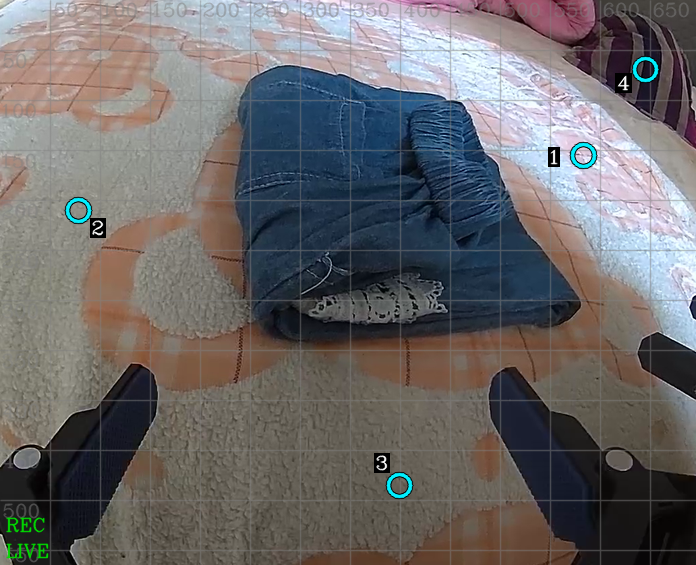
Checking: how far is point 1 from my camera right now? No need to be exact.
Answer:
17 inches
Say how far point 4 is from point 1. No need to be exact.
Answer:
31 inches
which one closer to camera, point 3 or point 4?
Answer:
Point 3
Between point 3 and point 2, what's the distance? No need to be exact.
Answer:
8 inches
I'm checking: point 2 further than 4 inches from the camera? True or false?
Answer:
True
